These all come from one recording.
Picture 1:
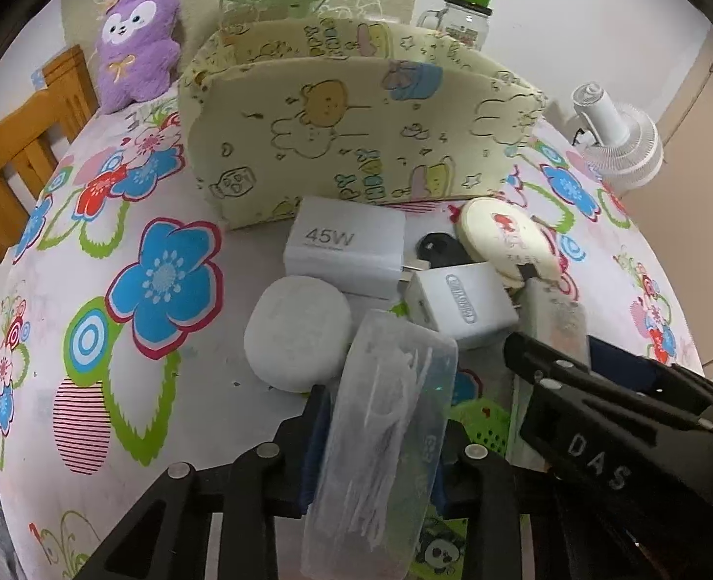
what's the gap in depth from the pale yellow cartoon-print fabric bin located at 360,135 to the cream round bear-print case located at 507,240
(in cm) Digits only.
4.7
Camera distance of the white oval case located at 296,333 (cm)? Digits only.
12.6
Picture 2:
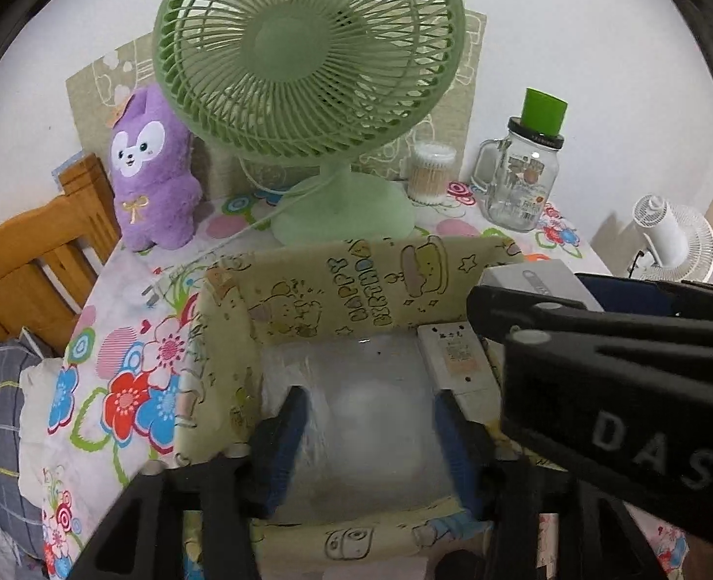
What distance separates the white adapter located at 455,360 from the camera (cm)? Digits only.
19.7
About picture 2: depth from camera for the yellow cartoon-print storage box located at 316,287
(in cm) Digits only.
18.4
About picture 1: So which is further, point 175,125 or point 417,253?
point 175,125
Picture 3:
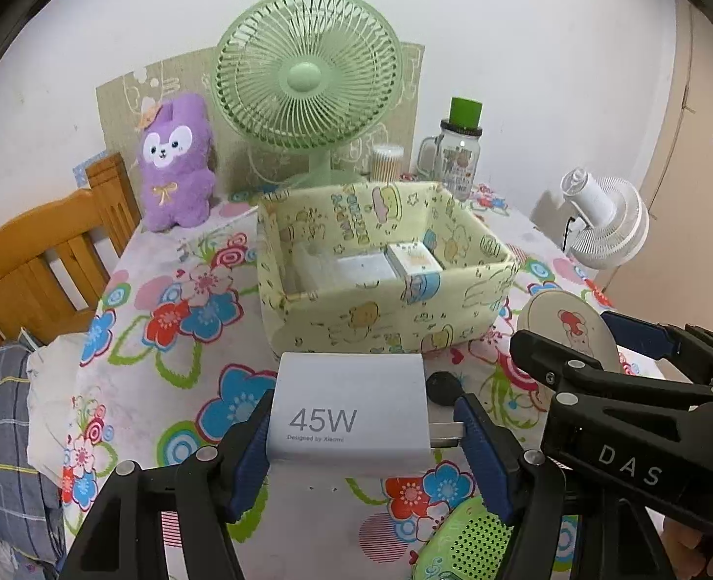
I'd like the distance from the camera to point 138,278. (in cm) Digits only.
33.4
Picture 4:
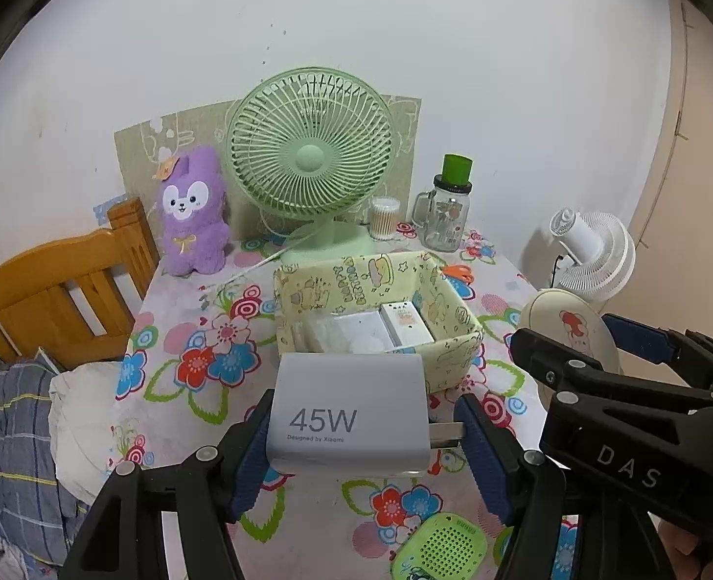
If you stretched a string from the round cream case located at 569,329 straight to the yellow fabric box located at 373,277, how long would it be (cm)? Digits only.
26.9
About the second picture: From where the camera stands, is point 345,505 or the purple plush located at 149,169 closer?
point 345,505
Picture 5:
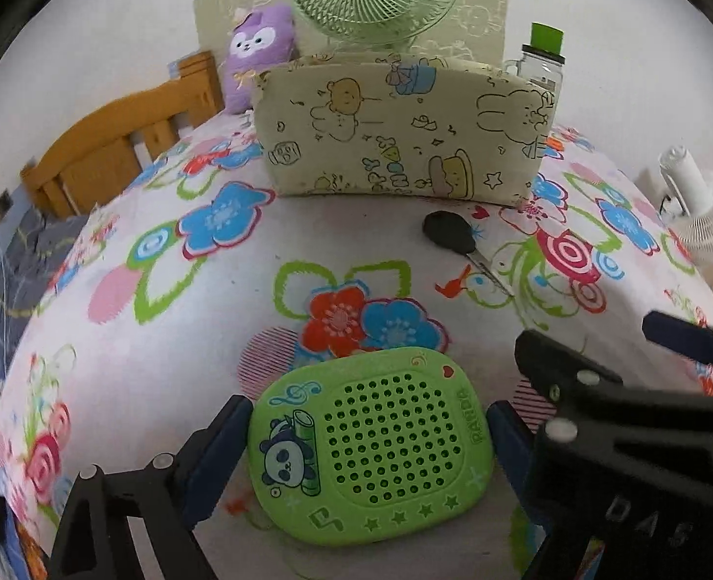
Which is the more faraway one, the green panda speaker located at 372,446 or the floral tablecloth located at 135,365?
floral tablecloth
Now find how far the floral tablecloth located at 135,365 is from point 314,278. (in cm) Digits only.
11.6
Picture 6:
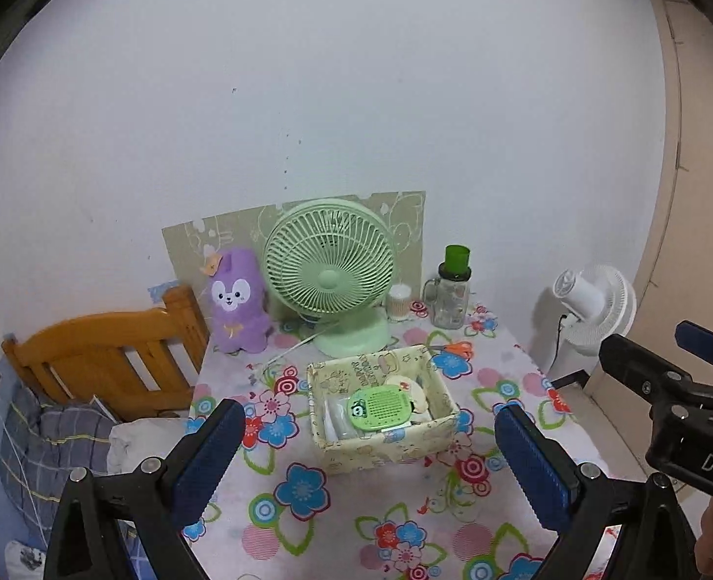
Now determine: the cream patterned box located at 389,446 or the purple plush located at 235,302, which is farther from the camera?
purple plush
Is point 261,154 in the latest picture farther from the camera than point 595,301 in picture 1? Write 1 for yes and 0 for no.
1
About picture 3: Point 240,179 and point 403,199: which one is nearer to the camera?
point 403,199
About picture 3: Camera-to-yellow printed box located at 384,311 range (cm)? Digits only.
19.8
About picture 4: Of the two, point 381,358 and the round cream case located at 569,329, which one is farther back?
round cream case located at 569,329
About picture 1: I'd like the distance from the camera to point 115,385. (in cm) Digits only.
11.7
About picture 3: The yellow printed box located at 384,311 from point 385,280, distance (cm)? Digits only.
2.3
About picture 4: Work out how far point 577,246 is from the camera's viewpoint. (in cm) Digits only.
63.9
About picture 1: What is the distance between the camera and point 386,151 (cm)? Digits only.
14.5
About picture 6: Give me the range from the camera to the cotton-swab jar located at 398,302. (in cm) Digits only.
67.8
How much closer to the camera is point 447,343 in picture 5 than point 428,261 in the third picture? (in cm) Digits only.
19.1
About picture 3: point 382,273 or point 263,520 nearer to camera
point 263,520
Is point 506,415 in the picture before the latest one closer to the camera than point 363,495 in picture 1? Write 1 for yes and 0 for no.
0
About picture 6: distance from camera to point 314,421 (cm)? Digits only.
36.7
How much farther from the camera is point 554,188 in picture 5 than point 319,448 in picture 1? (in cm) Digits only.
15.6
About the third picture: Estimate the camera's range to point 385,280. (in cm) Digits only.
18.8
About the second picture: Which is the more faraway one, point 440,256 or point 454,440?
point 440,256
